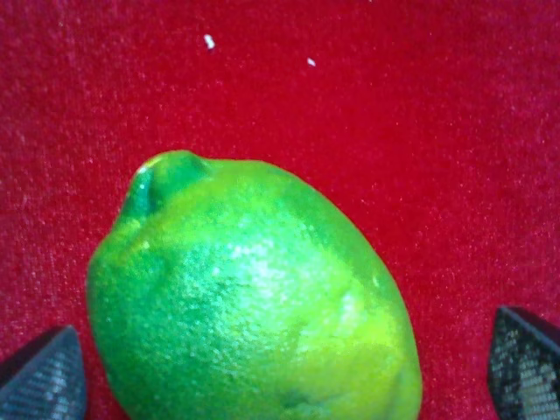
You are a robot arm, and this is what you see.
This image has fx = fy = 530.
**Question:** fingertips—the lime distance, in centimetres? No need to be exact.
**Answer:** Roughly 3 cm.

